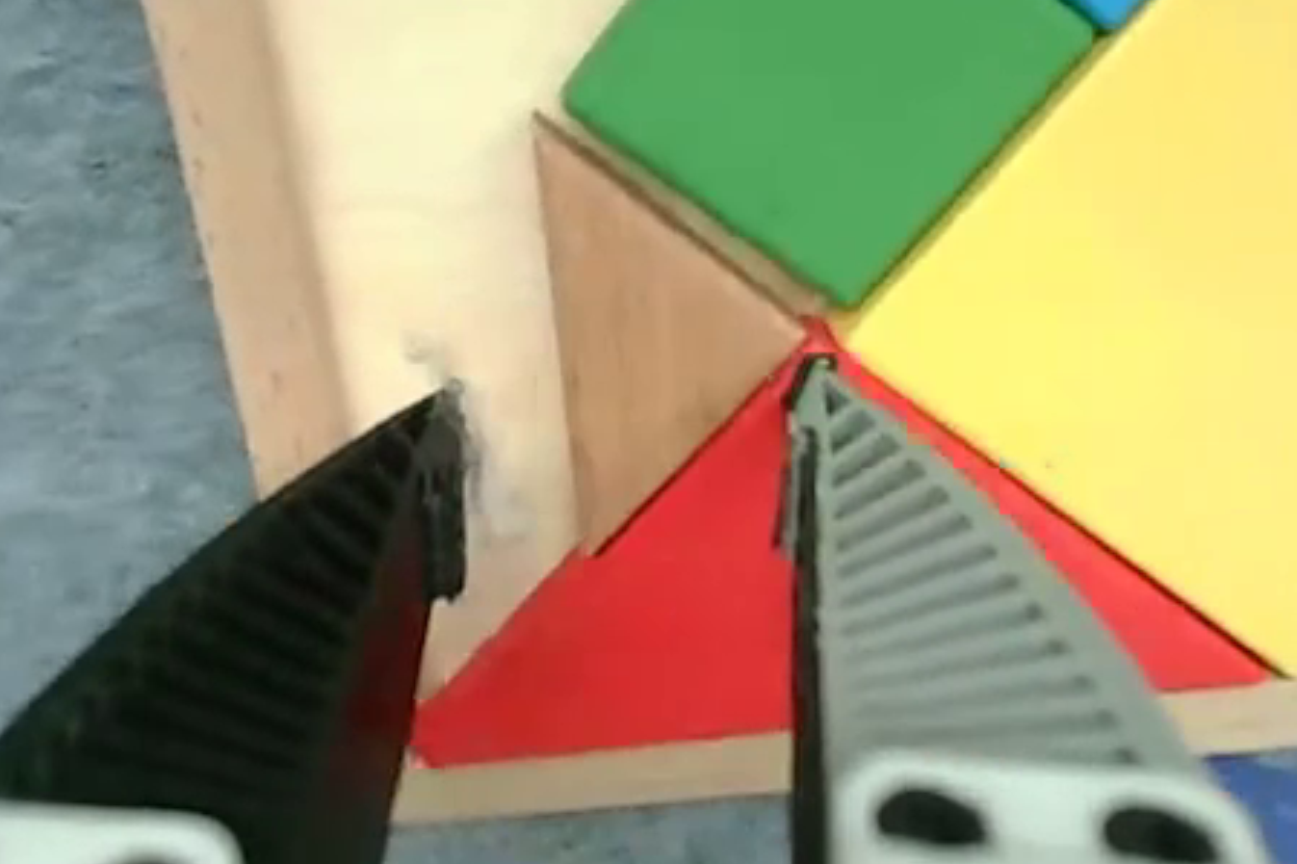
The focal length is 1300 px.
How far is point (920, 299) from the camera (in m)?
0.127
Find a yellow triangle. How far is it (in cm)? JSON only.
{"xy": [1119, 316], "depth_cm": 12.8}
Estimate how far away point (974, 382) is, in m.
0.130
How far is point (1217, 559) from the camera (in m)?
0.138
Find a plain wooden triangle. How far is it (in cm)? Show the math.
Pixel: (668, 336)
Edges: (558, 333), (782, 307)
Size in the image = sqrt((782 - 558)^2 + (333 - 307)^2) = 226 px
Actual size ≈ 2.2 cm
Distance from the camera = focal length * actual size / size in the image = 1300 * 2.2 / 226 = 12.7 cm
